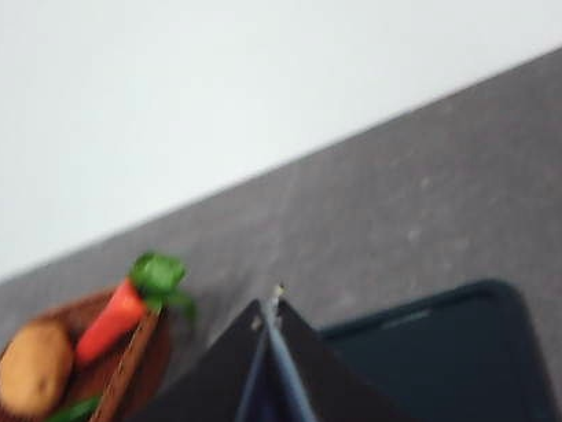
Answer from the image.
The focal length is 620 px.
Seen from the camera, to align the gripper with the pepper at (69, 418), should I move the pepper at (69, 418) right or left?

right

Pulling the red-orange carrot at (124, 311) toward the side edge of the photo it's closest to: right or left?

left

